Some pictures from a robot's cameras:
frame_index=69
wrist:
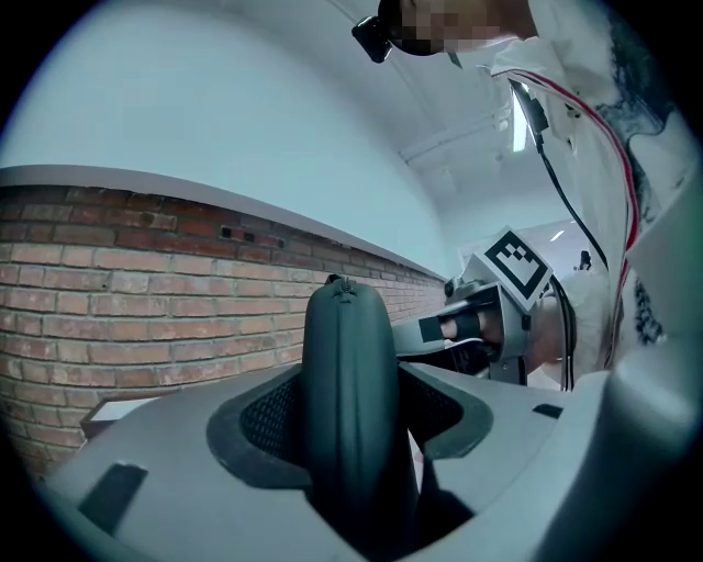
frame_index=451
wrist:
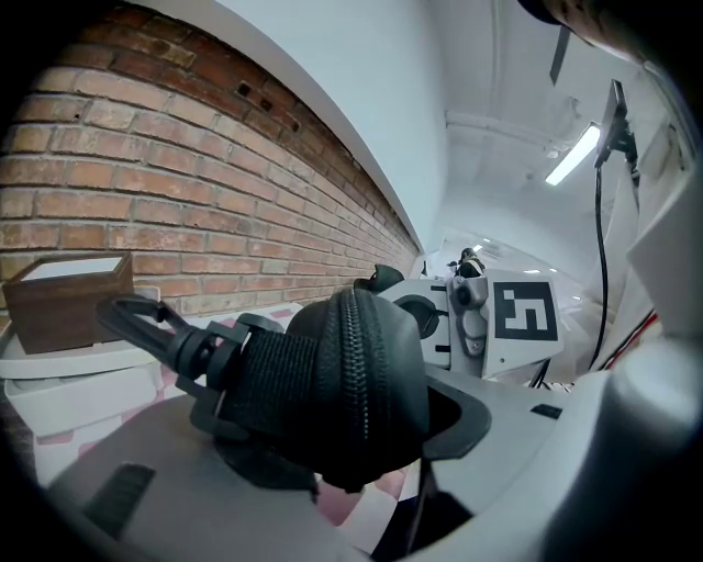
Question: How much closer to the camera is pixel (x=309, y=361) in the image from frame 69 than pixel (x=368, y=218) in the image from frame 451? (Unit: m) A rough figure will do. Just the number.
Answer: 0.88

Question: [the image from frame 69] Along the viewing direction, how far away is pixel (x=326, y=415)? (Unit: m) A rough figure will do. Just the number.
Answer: 0.08

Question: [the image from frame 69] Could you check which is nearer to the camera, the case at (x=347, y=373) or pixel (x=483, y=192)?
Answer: case at (x=347, y=373)

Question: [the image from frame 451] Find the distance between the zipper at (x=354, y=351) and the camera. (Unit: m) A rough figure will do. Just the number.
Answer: 0.07

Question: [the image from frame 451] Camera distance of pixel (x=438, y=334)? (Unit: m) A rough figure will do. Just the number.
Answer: 0.14

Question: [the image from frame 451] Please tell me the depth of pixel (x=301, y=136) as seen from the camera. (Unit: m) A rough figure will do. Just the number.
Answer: 0.42

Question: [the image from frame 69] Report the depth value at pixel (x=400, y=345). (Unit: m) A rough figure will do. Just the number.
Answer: 0.13

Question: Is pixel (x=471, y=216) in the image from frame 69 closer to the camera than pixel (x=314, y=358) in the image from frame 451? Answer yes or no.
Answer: No

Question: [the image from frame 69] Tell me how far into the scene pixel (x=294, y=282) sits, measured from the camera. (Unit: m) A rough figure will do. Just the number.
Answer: 0.61

